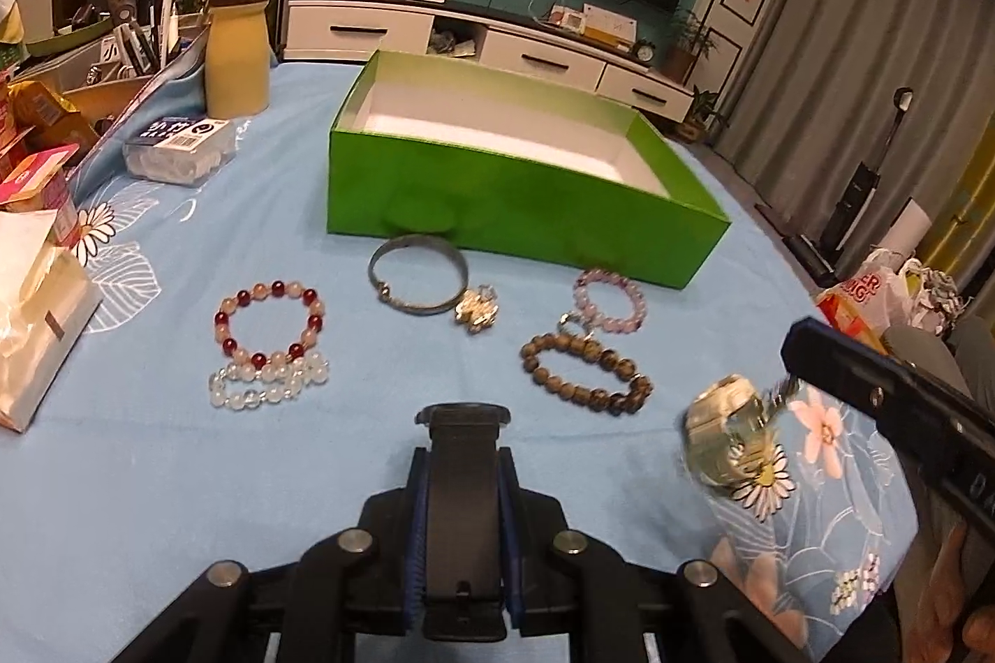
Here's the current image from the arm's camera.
> Set the gripper width for the gold flower charm: how wide is it?
0.023m
> Estimate, in the real 3D scene, the distance from the green box at (481, 158) to the gold flower charm at (477, 309).
0.085m
> the green box or the yellow bottle nearer to camera
the green box
> How far from the camera would you say the gold flower charm is?
0.229m
